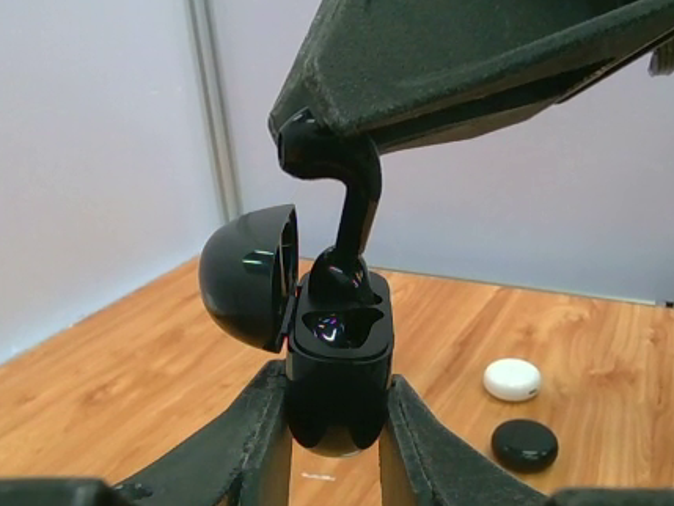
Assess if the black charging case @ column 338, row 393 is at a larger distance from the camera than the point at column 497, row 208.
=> no
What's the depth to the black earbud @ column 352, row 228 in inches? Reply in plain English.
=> From the viewpoint of this photo, the black earbud @ column 352, row 228 is 4.4 inches away.
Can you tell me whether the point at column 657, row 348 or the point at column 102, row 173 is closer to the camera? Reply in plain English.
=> Between the point at column 657, row 348 and the point at column 102, row 173, the lens is nearest to the point at column 657, row 348.
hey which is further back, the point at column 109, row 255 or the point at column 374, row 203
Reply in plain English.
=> Depth comparison of the point at column 109, row 255 and the point at column 374, row 203: the farther is the point at column 109, row 255.
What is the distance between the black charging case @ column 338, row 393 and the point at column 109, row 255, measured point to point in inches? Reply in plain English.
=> Between the black charging case @ column 338, row 393 and the point at column 109, row 255, the distance is 30.5 inches.
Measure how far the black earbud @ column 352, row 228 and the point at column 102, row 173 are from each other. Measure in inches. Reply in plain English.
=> Going straight from the black earbud @ column 352, row 228 to the point at column 102, row 173 covers 29.9 inches.
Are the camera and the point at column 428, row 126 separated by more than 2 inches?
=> yes
